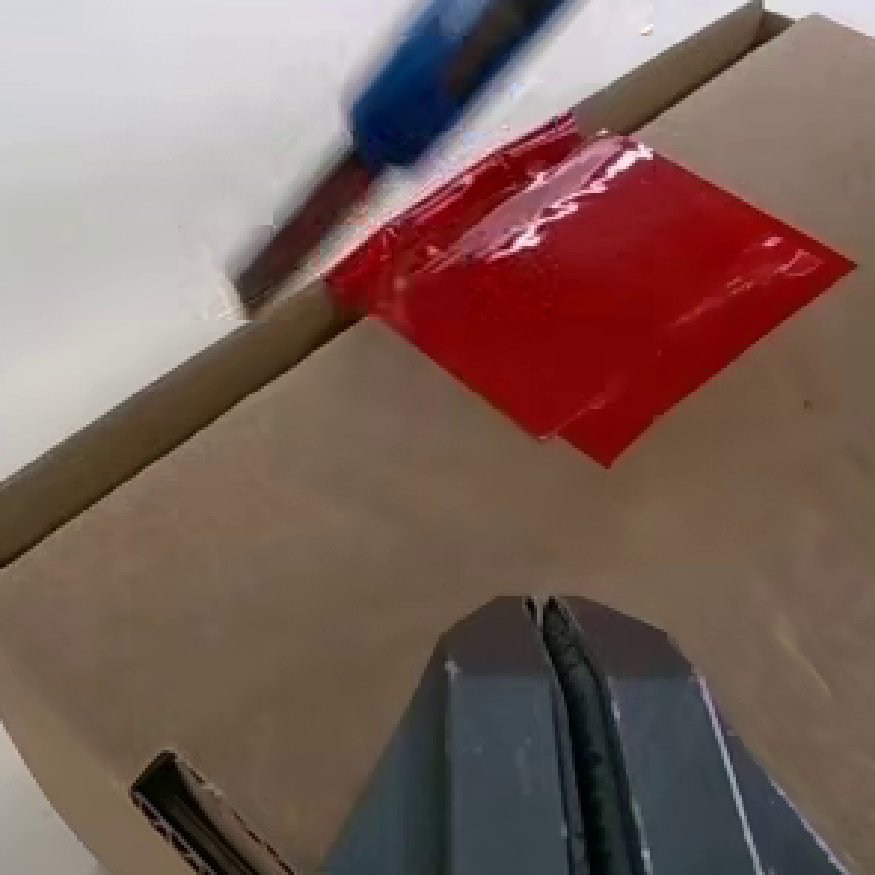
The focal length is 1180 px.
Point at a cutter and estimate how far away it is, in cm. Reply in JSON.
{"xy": [479, 10], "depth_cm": 13.5}
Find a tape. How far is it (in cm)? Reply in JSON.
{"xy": [588, 277], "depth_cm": 14.0}
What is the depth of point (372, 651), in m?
0.108
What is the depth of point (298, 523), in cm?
11.7
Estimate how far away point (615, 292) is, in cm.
13.8
